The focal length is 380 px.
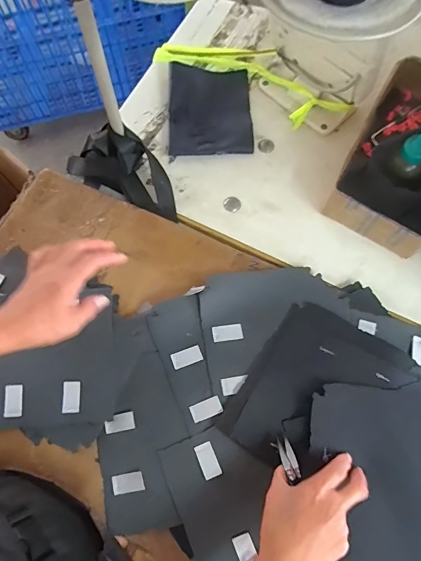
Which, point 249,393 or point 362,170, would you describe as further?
point 362,170

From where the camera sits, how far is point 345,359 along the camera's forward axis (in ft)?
1.478

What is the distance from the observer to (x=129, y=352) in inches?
18.46

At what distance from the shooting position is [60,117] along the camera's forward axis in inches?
64.38

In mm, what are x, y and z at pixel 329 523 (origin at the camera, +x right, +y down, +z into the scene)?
(110, 225, 342)

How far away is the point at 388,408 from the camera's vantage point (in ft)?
1.420

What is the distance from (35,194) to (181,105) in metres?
0.266

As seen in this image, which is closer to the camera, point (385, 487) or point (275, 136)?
point (385, 487)

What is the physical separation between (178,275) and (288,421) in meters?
0.231

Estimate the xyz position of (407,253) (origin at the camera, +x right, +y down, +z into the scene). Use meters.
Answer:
(0.264, -0.036, 0.521)

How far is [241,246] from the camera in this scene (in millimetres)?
548

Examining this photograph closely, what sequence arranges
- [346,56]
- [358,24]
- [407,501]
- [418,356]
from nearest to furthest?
[358,24], [407,501], [418,356], [346,56]

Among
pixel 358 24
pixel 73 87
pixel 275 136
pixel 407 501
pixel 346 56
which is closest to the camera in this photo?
pixel 358 24

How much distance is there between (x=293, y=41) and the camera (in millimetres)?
588

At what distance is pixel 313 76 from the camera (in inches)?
23.65

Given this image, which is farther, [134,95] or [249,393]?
[134,95]

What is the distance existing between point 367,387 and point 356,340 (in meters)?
0.060

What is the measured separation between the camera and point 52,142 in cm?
175.7

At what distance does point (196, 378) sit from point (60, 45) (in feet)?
4.760

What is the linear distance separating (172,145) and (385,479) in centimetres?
53.1

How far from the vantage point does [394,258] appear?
1.777ft

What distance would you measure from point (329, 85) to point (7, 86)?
5.005 feet

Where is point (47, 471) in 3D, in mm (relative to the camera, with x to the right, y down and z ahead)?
(-196, 231, 441)
